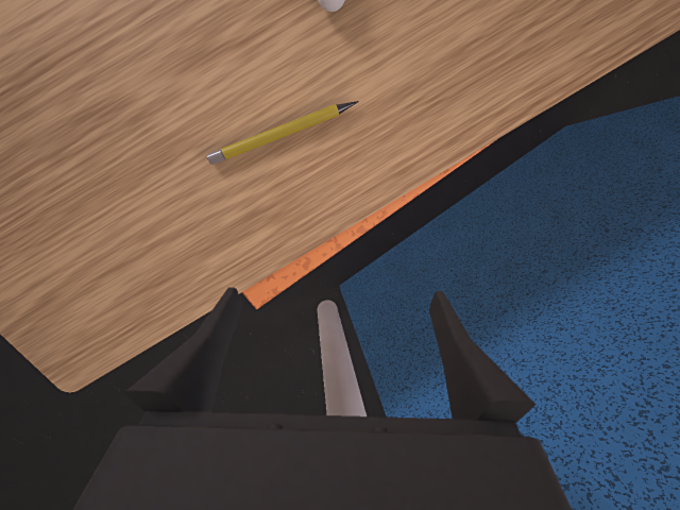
Input: how much do we shift the wrist sideways to center the fingers on the pen near x=277, y=133
Use centimeters. Reply in plain English.
Output: My estimate is 5.1 cm to the left.
Input: Which is closer to the manipulator's fingertips, the point at x=428, y=7 or the point at x=316, y=140? Reply in plain English.
Output: The point at x=316, y=140 is nearest.
Input: What's the lateral misalignment of the point at x=449, y=10 relative to the jaws (centimeters)? Reply in plain English.
Output: I'd say 8.8 cm to the right.
Input: In the approach direction, what's the distance between the fingertips and the pen near x=277, y=133 (centimeters)? Reply in plain English.
Output: 13.4 cm in the pointing direction.
Input: In the direction the gripper is pointing, how far off is the point at x=449, y=10 (centimeters)? Reply in plain English.
Output: 20.6 cm.
